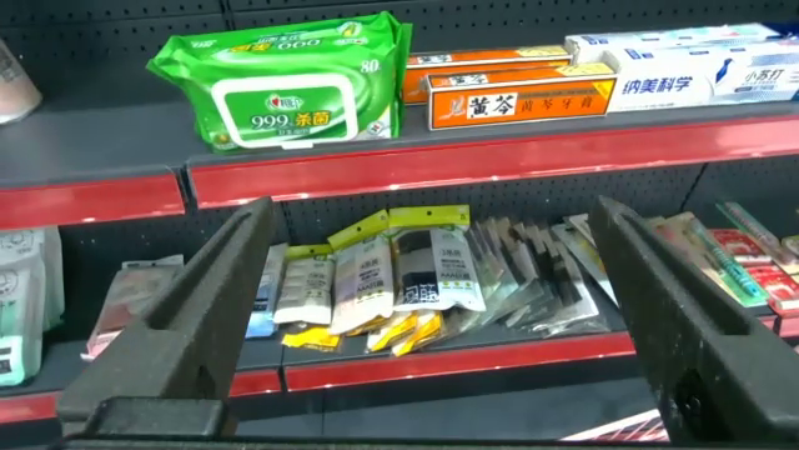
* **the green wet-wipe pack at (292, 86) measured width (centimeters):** 10.5
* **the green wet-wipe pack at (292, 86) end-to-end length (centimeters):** 18.5
